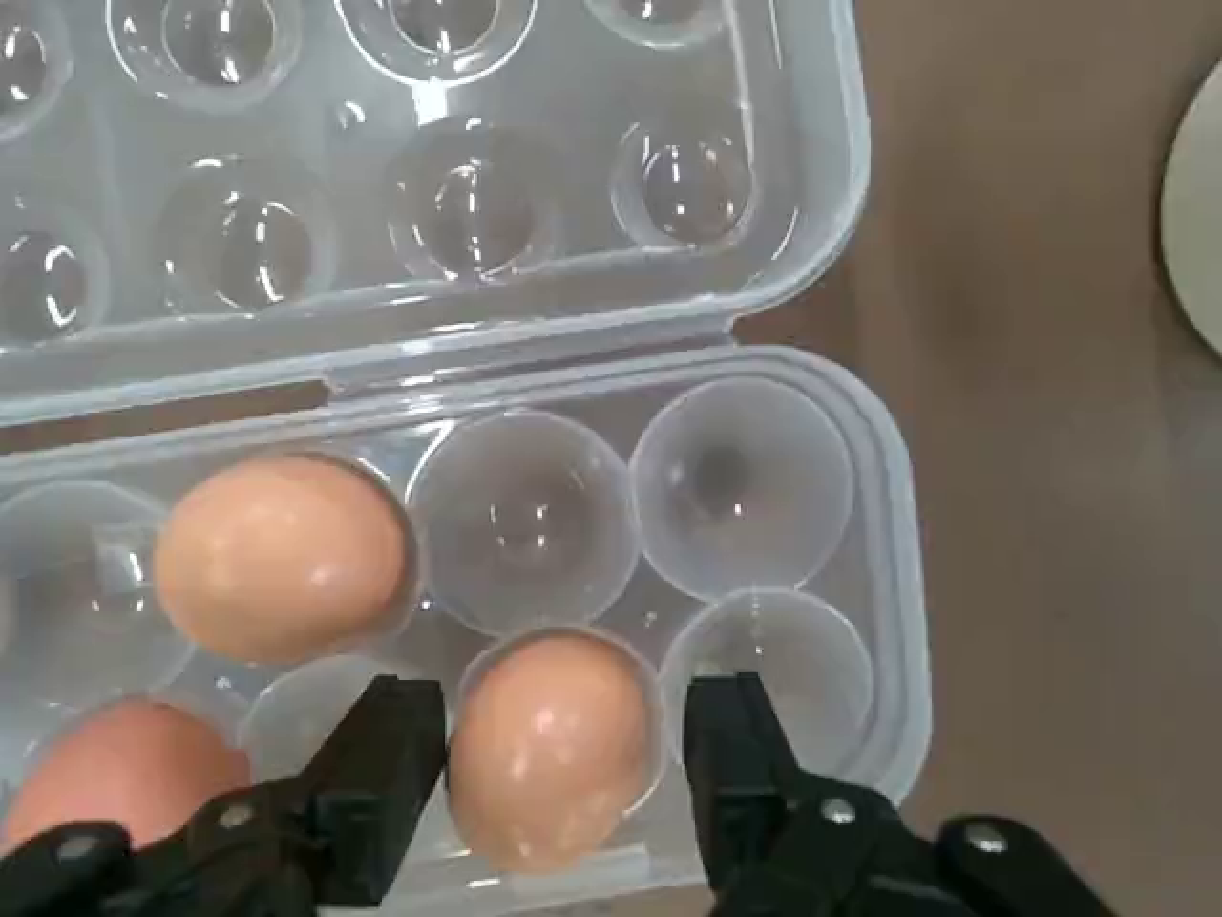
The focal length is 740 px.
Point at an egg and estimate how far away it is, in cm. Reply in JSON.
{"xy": [554, 736], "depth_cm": 13.9}
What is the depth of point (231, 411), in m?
0.146
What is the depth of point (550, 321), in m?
0.147
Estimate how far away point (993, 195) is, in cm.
17.7
